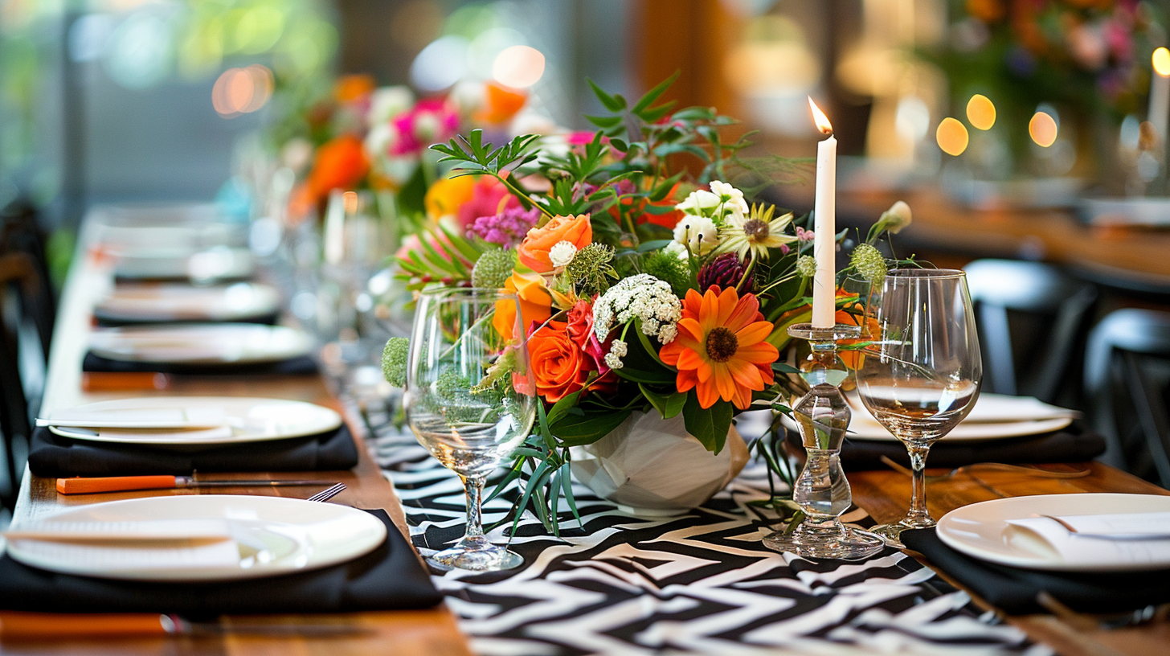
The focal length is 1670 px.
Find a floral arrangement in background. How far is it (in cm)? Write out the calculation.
Pixel: (627, 276)
Edges: (402, 248), (852, 304)
Apparent span = sqrt((852 - 402)^2 + (304 - 248)^2) = 453 px
Physical span: about 35.2 cm
Distance = focal length * physical span / apparent span = 1670 * 35.2 / 453 = 129.8 cm
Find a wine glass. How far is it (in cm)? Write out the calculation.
Pixel: (468, 401)
Edges: (461, 289), (480, 569)
Apparent span = sqrt((480 - 461)^2 + (569 - 289)^2) = 281 px
Physical span: about 20.0 cm
Distance = focal length * physical span / apparent span = 1670 * 20.0 / 281 = 118.9 cm
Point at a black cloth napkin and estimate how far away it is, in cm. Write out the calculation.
Pixel: (187, 459)
Edges: (28, 459), (356, 453)
Apparent span = sqrt((356 - 28)^2 + (459 - 453)^2) = 328 px
Physical span: about 27.5 cm
Distance = focal length * physical span / apparent span = 1670 * 27.5 / 328 = 140.0 cm
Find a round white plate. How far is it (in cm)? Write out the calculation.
Pixel: (249, 522)
Edges: (7, 547), (382, 530)
Apparent span = sqrt((382 - 7)^2 + (547 - 530)^2) = 375 px
Physical span: about 26.6 cm
Distance = focal length * physical span / apparent span = 1670 * 26.6 / 375 = 118.5 cm
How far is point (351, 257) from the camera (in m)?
1.904
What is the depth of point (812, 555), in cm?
124.2
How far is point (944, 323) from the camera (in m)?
1.235
